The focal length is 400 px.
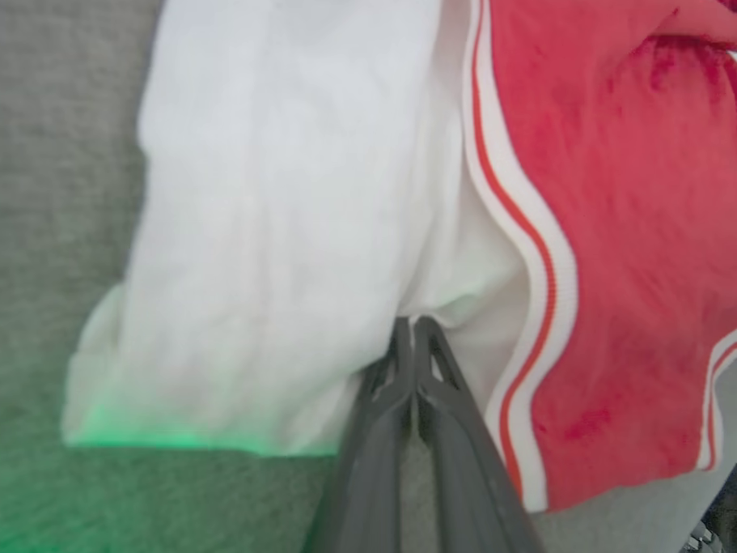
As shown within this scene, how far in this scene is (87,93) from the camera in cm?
7.1

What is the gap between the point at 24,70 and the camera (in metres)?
0.067

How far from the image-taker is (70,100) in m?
0.070

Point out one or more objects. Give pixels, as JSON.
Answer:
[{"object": "garment", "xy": [285, 192]}]

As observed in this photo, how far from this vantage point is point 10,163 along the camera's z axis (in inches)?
2.52

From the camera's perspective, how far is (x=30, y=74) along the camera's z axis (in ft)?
0.221

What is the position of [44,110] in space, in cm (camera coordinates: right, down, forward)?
(-5.2, -2.7, 6.8)

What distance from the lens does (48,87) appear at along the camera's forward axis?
0.068 meters

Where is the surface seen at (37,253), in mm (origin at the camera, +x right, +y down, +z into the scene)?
(-50, -3, 65)

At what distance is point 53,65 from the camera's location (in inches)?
2.73

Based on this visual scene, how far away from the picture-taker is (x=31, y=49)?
6.8 cm
